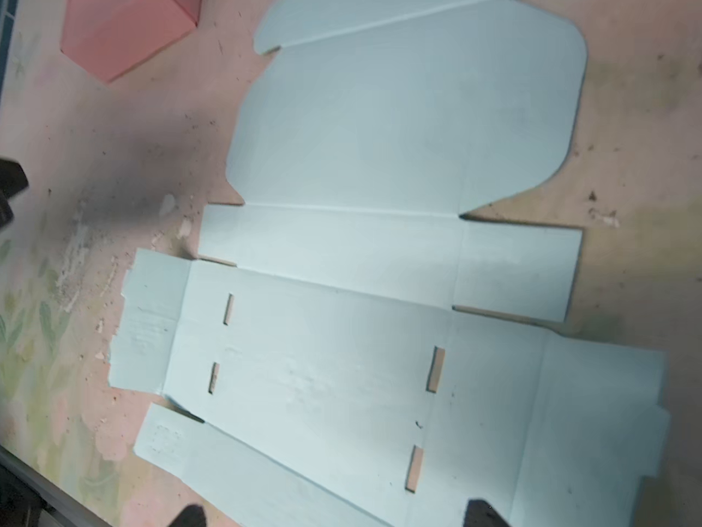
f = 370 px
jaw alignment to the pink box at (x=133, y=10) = left: 0.16 m, up: 0.16 m
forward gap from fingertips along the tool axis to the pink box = 0.32 m
